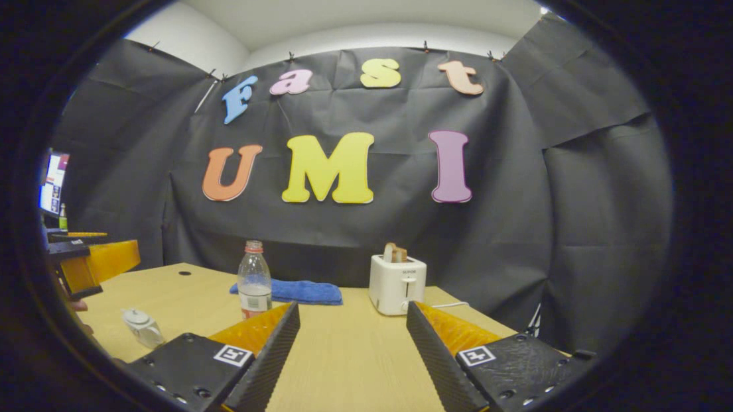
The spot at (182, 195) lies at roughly 84 cm from the camera.
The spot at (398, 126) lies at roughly 81 cm from the camera.
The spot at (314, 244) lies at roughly 75 cm from the camera.
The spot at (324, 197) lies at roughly 79 cm from the camera.
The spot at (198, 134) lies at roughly 95 cm from the camera.
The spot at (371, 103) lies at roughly 86 cm from the camera.
